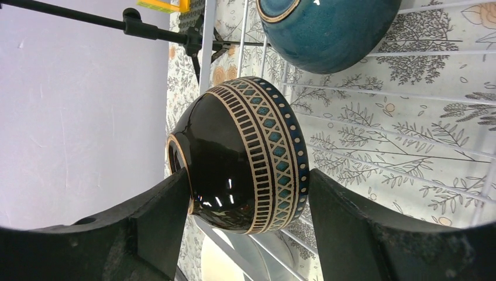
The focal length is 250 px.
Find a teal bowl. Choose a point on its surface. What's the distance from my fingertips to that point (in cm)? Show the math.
Where the fingertips would meet: pixel (249, 174), depth ≈ 14.9 cm
Teal bowl: pixel (324, 33), depth ≈ 18.8 cm
Forward = object depth - fingertip depth = 18.8 - 14.9 = 3.9 cm
Right of the fingertips ≈ 5.7 cm
Down from the fingertips ≈ -10.0 cm
Total distance = √(forward² + right² + down²) = √(3.9² + 5.7² + (-10.0)²) = 12.2 cm
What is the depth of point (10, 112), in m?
0.501
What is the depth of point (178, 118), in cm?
58.7
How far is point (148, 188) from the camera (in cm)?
71.0
